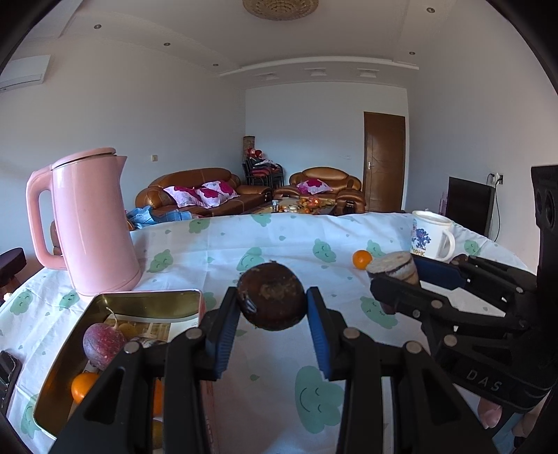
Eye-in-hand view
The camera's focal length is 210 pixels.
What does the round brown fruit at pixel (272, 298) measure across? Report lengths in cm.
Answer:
3.5 cm.
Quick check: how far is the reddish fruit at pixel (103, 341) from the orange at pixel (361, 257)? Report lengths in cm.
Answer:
38.5 cm.
